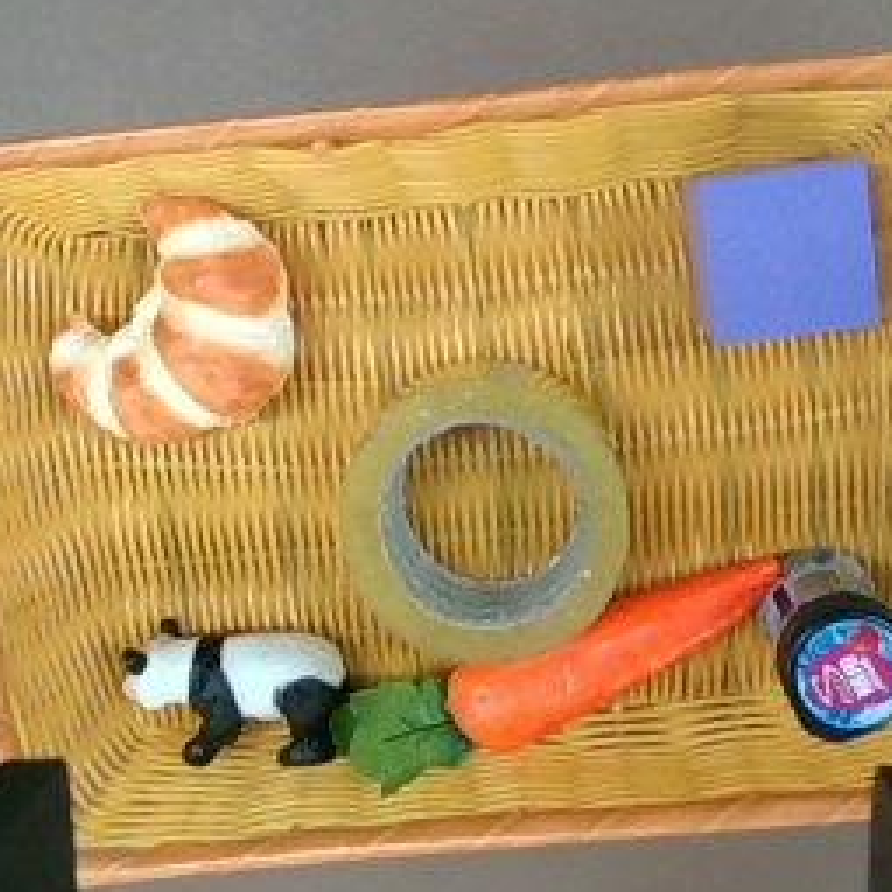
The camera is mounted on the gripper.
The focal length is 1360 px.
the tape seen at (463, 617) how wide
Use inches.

I'd put it at 4.2 inches.

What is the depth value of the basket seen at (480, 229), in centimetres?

Around 55.3 centimetres.

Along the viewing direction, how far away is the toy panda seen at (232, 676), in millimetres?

The toy panda seen at (232, 676) sits about 539 millimetres away.

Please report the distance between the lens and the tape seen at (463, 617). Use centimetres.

About 52.4 centimetres.

